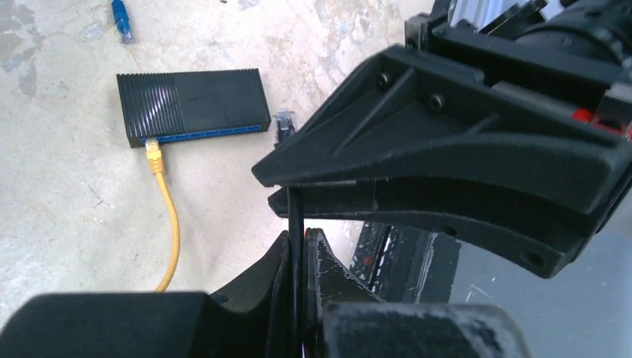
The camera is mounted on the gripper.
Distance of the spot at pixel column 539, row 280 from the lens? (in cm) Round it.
48 centimetres from the camera.
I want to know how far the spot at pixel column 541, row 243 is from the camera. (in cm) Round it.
Roughly 11 centimetres from the viewpoint.
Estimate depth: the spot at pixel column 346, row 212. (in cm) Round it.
It's 14 centimetres away.
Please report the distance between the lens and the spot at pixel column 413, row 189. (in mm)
Around 141 millimetres.
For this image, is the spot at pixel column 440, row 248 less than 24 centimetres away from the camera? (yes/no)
No
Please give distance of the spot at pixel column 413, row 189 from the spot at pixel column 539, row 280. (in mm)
Looks like 475 millimetres.
